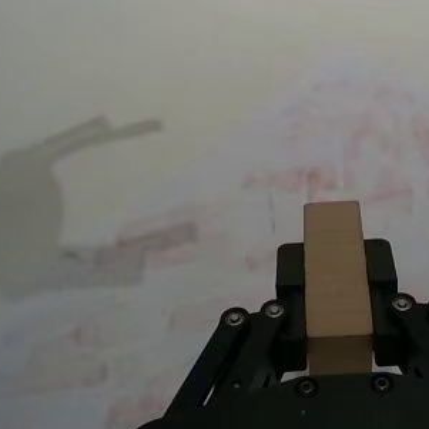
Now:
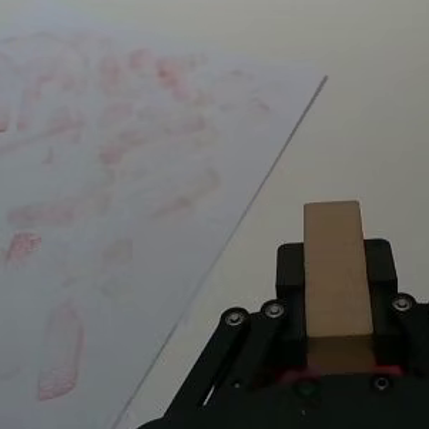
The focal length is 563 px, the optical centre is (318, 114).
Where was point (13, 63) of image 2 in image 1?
[326, 112]
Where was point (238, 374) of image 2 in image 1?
on the gripper
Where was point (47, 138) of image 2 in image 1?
[379, 205]
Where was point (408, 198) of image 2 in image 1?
out of view
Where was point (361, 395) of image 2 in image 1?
on the gripper
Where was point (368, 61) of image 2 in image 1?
out of view
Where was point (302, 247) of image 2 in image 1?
on the gripper
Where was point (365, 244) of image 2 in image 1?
on the gripper
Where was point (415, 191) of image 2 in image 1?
out of view
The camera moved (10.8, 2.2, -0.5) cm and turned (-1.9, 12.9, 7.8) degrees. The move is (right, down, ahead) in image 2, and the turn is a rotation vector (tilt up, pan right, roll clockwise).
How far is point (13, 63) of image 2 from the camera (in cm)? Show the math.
In image 1: (326, 112)
Lens distortion: small
Without the rotation = (326, 112) rotated by (1.9, -12.9, -7.8) degrees = (196, 101)
Shift in x = 196 - 13 = 183 px
Pixels from centre = 196 - 318 = -122 px
Depth = (focal length * move right - pixels from centre * move ahead) / shift = (563 * 10.8 - (-122) * (-0.5)) / 183 = (6080.4 - 61) / 183 = 6019.4 / 183 = 32.9 cm
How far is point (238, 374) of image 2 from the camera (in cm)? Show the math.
In image 1: it moves with the camera, so can't triangulate
Estimated depth ≈ 12.4 cm
